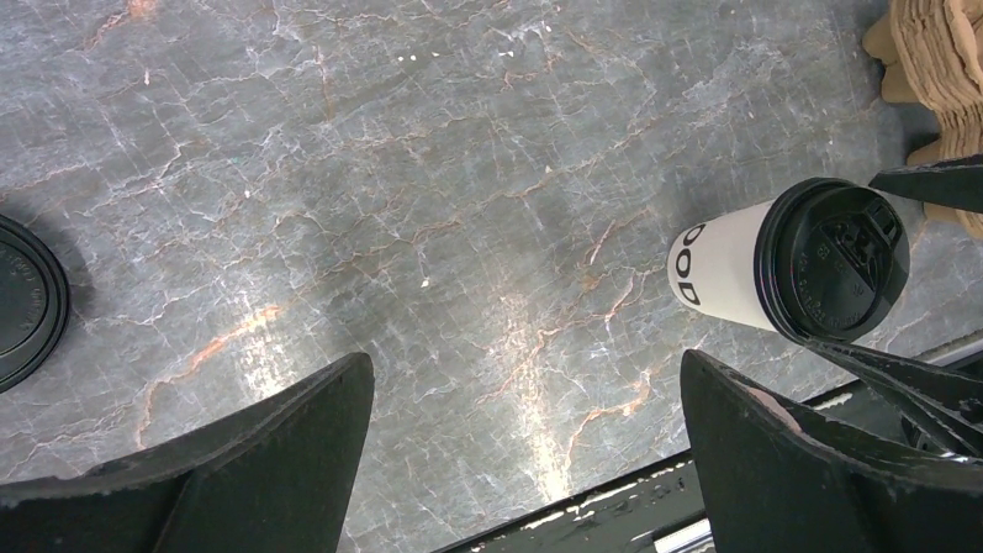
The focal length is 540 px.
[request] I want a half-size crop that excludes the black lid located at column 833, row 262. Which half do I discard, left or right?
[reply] right
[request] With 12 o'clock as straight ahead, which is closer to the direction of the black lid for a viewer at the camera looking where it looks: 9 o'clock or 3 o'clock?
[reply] 3 o'clock
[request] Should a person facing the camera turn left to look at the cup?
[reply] yes
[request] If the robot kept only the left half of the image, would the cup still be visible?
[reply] no
